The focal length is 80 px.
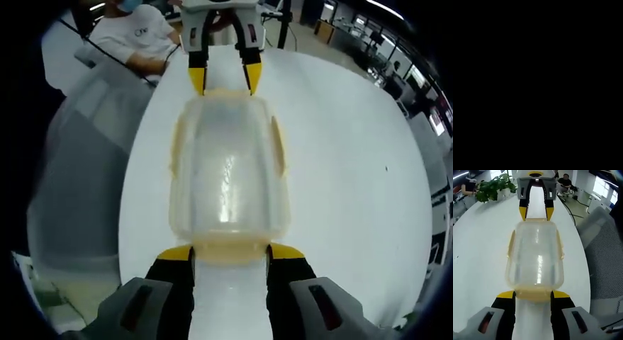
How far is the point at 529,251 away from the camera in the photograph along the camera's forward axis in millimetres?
193

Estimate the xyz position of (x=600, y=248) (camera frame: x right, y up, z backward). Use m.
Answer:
(0.248, 0.028, -0.218)

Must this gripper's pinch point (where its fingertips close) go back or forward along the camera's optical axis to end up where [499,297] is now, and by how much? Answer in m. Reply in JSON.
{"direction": "back", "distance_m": 0.047}

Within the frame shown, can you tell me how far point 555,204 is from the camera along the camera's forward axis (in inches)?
16.91

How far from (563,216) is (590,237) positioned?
0.181m

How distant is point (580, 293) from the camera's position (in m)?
0.179

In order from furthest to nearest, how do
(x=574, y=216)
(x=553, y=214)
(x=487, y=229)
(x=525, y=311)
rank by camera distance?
(x=574, y=216) > (x=553, y=214) > (x=487, y=229) > (x=525, y=311)

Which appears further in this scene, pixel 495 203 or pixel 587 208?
pixel 587 208

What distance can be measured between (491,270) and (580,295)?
0.963 feet

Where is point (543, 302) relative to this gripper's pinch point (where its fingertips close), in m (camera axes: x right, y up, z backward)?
(0.020, -0.072, -0.047)

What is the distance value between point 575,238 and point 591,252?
9.3 centimetres

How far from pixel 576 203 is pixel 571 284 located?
364.3cm

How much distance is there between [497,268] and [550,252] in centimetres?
17.0

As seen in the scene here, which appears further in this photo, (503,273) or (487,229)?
(487,229)

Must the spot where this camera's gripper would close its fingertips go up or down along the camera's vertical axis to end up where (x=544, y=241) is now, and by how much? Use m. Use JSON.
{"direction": "up", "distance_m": 0.089}

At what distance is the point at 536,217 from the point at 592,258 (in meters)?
0.316

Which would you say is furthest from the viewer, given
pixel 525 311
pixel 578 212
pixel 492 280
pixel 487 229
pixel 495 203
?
pixel 578 212

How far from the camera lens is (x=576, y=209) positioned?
207.8 cm

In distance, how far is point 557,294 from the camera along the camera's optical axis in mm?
91

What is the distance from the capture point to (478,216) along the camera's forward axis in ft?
1.269

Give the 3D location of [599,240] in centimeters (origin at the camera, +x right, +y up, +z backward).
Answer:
(24.9, 6.1, -22.7)

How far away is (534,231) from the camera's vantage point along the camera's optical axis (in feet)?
0.680

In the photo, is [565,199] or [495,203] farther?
[565,199]

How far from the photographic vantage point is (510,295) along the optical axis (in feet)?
0.282

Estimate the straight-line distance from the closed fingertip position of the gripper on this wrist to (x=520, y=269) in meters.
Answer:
0.069

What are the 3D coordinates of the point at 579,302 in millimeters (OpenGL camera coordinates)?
(125, -141, -165)

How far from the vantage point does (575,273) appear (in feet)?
0.689
